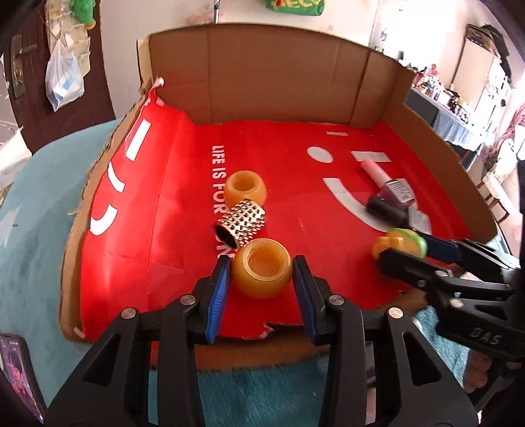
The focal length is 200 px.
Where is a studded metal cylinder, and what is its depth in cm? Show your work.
Location: (239, 226)
Edges: (222, 241), (260, 206)
Size in pixels = sqrt((260 - 222)^2 + (241 - 206)^2) = 52 px
Physical size ≈ 3.7 cm
Depth = focal length * physical size / size in pixels = 200 * 3.7 / 52 = 14.2 cm
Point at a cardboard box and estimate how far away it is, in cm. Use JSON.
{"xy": [221, 73], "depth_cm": 19.9}
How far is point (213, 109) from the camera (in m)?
0.236
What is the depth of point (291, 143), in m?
0.237
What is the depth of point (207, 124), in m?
0.251
